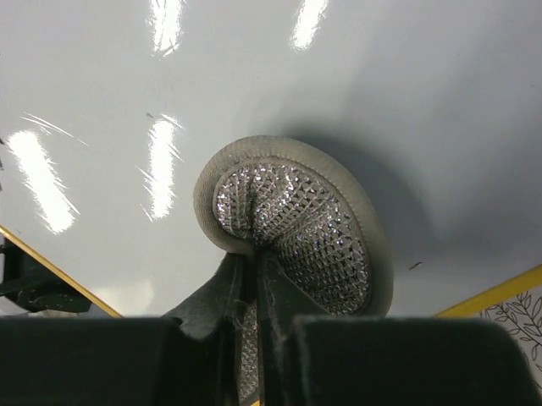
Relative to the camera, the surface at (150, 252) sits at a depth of 189 millimeters.
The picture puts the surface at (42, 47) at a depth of 135 millimeters.
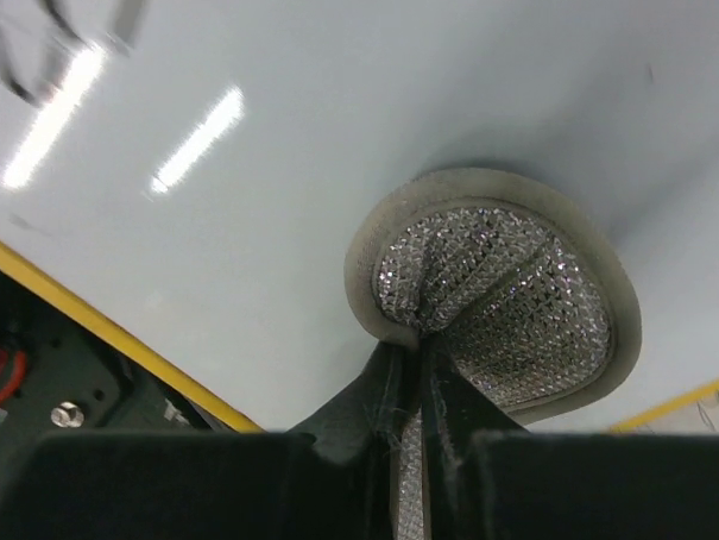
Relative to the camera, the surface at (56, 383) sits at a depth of 307 millimeters.
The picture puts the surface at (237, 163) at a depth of 116 millimeters.
